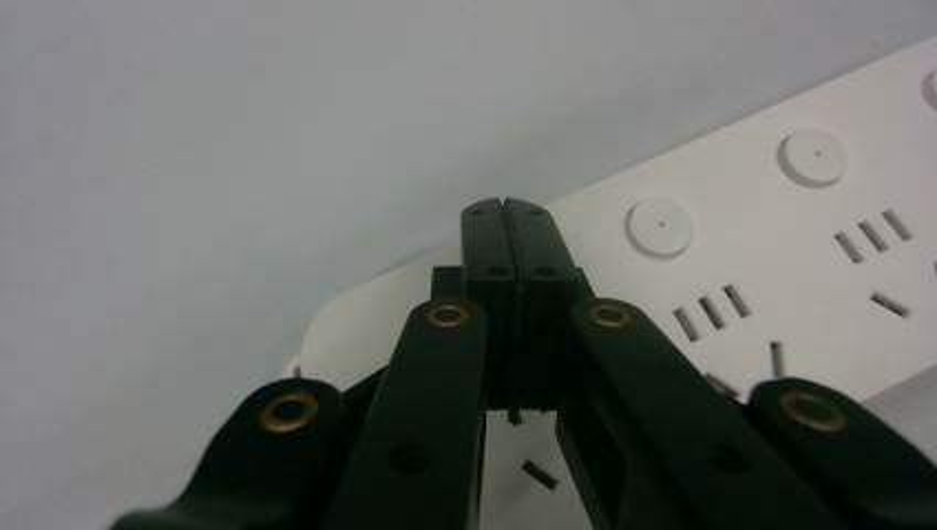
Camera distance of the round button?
approx. 111 millimeters
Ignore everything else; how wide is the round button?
approx. 15 millimeters
